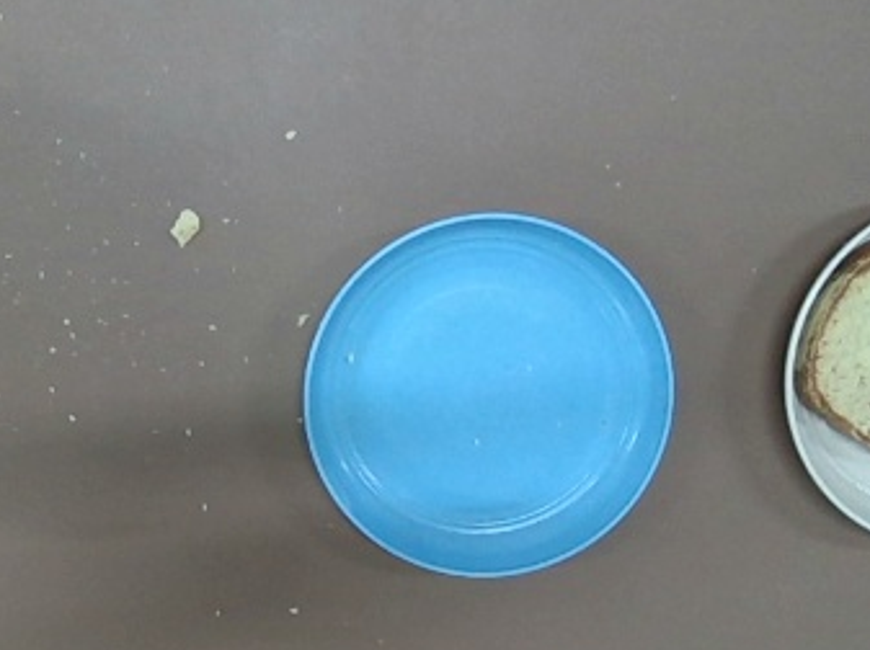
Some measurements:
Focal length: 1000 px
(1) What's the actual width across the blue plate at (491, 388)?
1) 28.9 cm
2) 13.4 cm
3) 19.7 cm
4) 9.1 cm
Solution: 3
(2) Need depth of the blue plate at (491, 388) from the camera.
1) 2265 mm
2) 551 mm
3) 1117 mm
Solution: 2
